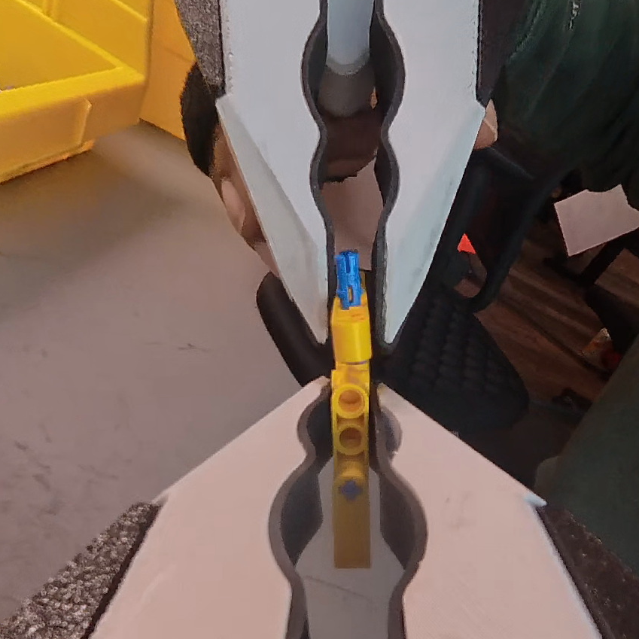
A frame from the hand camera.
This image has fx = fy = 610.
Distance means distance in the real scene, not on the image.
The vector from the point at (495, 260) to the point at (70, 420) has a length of 114.6 centimetres.
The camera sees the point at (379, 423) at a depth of 12.4 centimetres.
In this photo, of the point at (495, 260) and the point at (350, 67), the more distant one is the point at (495, 260).
